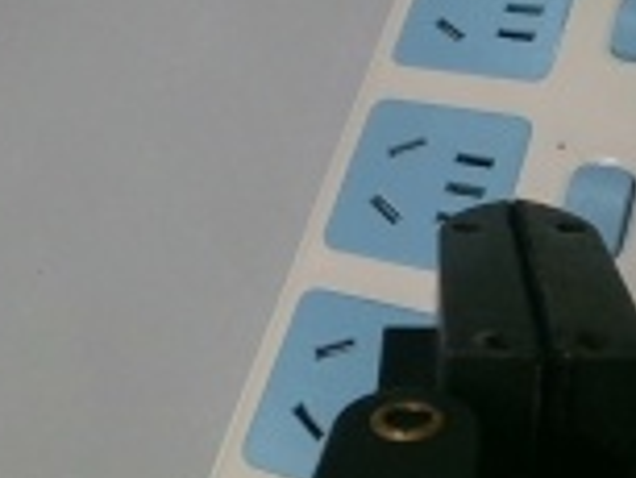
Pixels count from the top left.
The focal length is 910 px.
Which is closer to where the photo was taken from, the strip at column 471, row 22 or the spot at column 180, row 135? the strip at column 471, row 22
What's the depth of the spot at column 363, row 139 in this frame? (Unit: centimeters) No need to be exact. 18 cm
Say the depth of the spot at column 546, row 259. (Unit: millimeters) 89 mm
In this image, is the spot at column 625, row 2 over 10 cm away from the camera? yes
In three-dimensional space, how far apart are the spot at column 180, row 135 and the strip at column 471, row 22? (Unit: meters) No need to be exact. 0.09 m
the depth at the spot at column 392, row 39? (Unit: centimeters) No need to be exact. 19 cm
